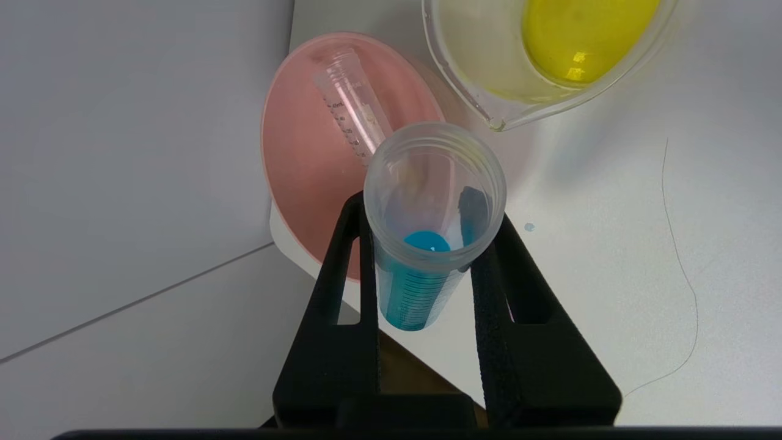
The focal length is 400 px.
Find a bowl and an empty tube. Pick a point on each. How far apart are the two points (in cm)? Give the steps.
Bowl: pixel (294, 159), depth ≈ 28.5 cm
Empty tube: pixel (352, 103), depth ≈ 23.5 cm
Offset in the image plane ≈ 5.3 cm
Depth offset = 28.5 - 23.5 = 5.0 cm
Distance = sqrt(offset in the image plane^2 + depth offset^2) = sqrt(5.3^2 + 5.0^2) = 7.3 cm
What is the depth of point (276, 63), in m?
0.327
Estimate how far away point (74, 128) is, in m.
0.233
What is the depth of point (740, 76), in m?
0.180
